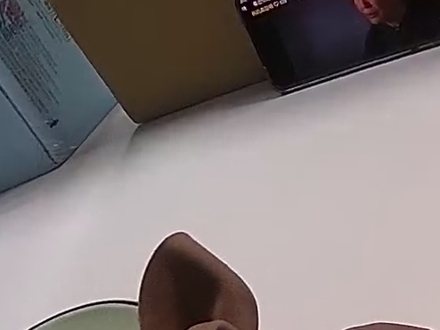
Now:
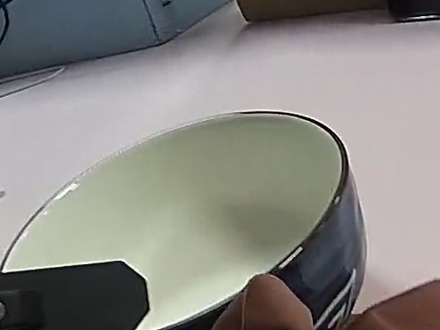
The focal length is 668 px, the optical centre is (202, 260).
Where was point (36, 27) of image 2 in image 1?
out of view
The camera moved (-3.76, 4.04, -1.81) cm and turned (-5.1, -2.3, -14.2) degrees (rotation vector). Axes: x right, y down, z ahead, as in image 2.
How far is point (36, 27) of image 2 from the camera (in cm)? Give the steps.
Same point in image 1: out of view, so can't triangulate
Estimated depth ≈ 67.7 cm
